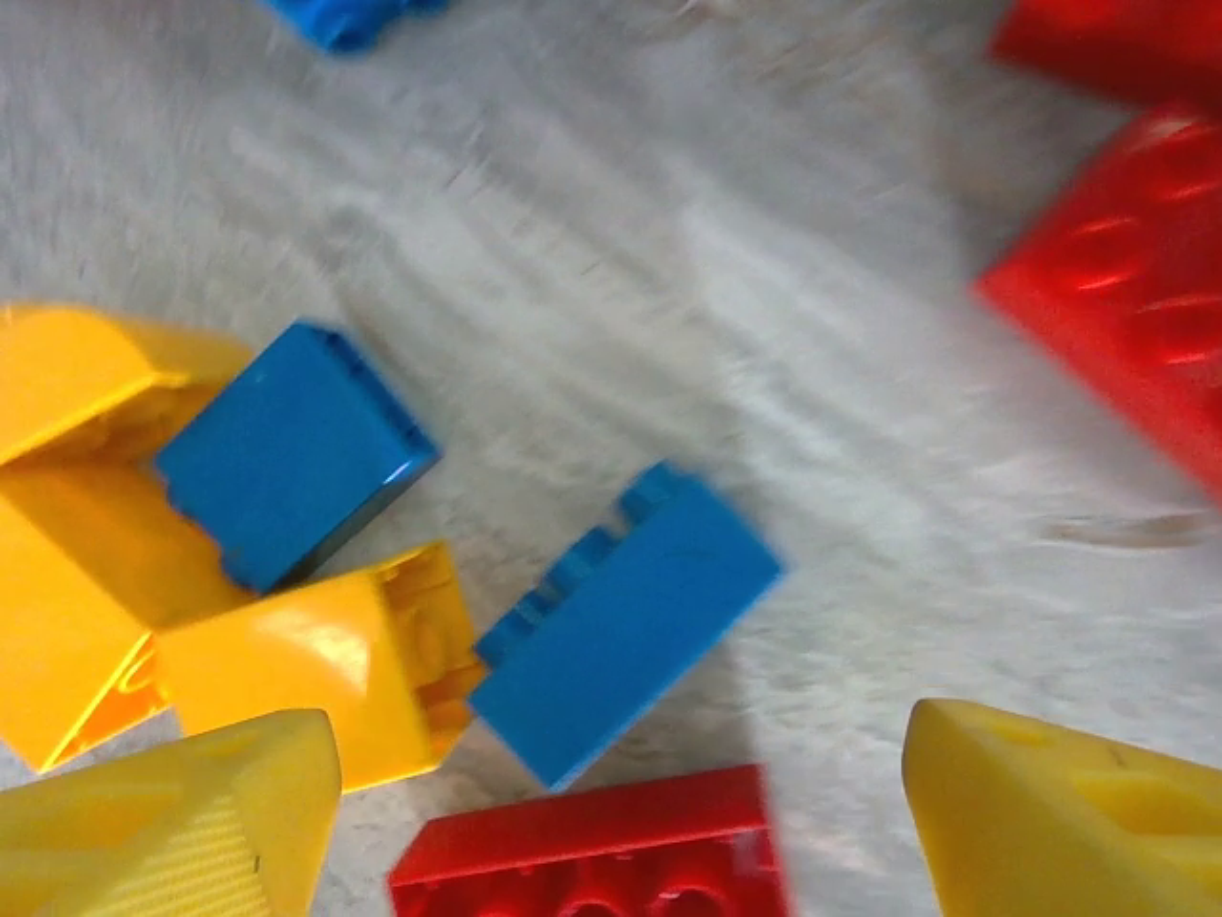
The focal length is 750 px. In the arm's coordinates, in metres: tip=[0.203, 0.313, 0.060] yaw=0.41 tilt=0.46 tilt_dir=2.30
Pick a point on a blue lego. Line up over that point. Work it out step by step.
Blue lego: at (623, 619)
Where the gripper would land: (641, 692)
Gap right in the picture ≈ -0.003 m
Gap up in the picture ≈ 0.011 m
Picture right, in the arm's axes = (cos(yaw), sin(yaw)) = (cos(0.41), sin(0.41)) = (0.917, 0.399)
Picture up, in the arm's axes = (-sin(yaw), cos(yaw)) = (-0.399, 0.917)
Move = gap right × picture right + gap up × picture up = -0.003 × (0.917, 0.399) + 0.011 × (-0.399, 0.917) = (-0.007, 0.009) m
New position = tip + move = (0.203, 0.313) + (-0.007, 0.009) = (0.196, 0.322) m
Length of the move = √((-0.007)² + 0.009²) = 0.011 m
Already lined up (within 0.02 m)? 0.011 < 0.02, so yes
